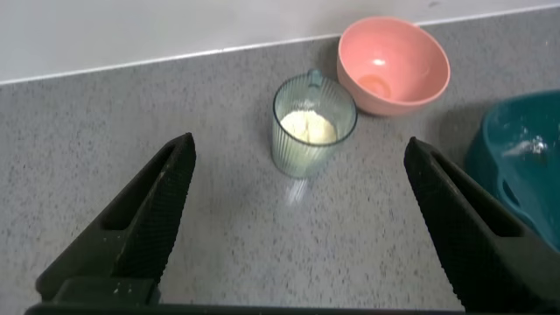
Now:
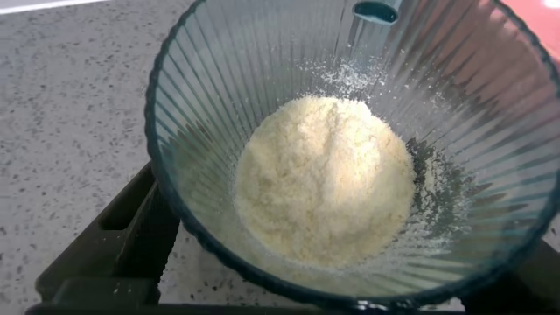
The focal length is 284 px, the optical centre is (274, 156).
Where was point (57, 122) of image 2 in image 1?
[166, 121]
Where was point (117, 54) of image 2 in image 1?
[189, 87]
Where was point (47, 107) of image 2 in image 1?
[159, 114]
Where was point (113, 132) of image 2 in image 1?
[197, 124]
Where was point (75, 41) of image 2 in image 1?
[163, 81]
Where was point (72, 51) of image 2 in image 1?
[163, 86]
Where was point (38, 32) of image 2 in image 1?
[141, 77]
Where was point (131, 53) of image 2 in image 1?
[196, 87]
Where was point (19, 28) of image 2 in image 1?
[130, 75]
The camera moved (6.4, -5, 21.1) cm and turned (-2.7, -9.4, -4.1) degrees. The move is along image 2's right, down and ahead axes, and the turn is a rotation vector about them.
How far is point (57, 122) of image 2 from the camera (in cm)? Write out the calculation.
Same point in image 1: (166, 121)
Lens distortion: small
Without the rotation = (166, 121) rotated by (2.7, 9.4, 4.1) degrees = (219, 104)
Disparity in x = 219 - 57 = 162 px
Pixels from centre = 219 - 274 = -55 px
Depth = (focal length × move right - pixels from centre × move ahead) / disparity = (284 × 6.4 - (-55) × 21.1) / 162 = (1817.6 - (-1160.5)) / 162 = 2978.1 / 162 = 18.4 cm
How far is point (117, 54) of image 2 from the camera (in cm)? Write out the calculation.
Same point in image 1: (189, 87)
Lens distortion: small
Without the rotation = (189, 87) rotated by (2.7, 9.4, 4.1) degrees = (242, 71)
Disparity in x = 242 - 117 = 125 px
Pixels from centre = 242 - 274 = -32 px
Depth = (focal length × move right - pixels from centre × move ahead) / disparity = (284 × 6.4 - (-32) × 21.1) / 125 = (1817.6 - (-675.2)) / 125 = 2492.8 / 125 = 19.9 cm
